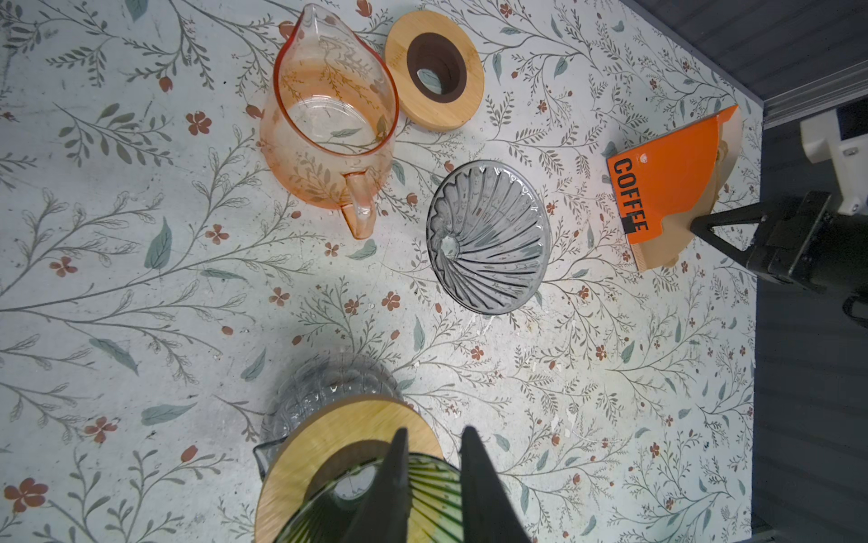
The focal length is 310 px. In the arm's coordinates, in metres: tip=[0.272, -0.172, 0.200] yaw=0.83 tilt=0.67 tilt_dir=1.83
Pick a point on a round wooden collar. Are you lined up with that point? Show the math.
Round wooden collar: pixel (426, 42)
Spot straight below the gripper: (347, 351)
Error right in the picture ~ 0.061 m
Error up in the picture ~ 0.261 m
Picture right, in the arm's axes = (cos(yaw), sin(yaw)) = (cos(0.83), sin(0.83)) = (0.675, 0.738)
Picture up, in the arm's axes = (-sin(yaw), cos(yaw)) = (-0.738, 0.675)
Move = error right * picture right + error up * picture up = 0.061 * (0.675, 0.738) + 0.261 * (-0.738, 0.675) = (-0.151, 0.221) m
New position = tip + move = (0.272, -0.172) + (-0.151, 0.221) = (0.121, 0.049) m
Distance to move = sqrt((-0.151)**2 + 0.221**2) = 0.268 m
Lined up (within 0.02 m)? 0.268 >= 0.02, so no
